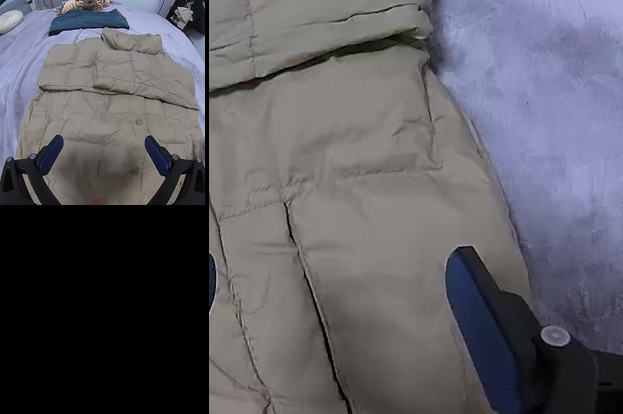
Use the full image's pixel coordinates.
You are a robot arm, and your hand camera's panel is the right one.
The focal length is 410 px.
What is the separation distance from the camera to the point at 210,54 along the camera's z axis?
195mm

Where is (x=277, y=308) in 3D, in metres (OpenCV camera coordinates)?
(-0.062, 0.048, 0.180)

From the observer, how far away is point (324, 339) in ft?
0.582

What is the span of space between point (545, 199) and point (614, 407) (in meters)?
0.129

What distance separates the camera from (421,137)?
0.604 ft

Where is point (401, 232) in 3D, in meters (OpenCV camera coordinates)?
(-0.006, 0.011, 0.180)

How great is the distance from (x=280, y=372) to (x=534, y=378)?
0.448 ft

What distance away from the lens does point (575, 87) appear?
0.651 feet

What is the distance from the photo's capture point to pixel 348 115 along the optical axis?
19.3 cm

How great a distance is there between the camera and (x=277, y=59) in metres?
0.192

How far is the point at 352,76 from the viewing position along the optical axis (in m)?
0.194

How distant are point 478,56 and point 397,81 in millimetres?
52

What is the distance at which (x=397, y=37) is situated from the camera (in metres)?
0.195

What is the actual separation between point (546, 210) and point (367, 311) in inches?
3.78

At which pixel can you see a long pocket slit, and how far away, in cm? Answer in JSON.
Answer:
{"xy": [332, 363], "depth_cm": 17.6}
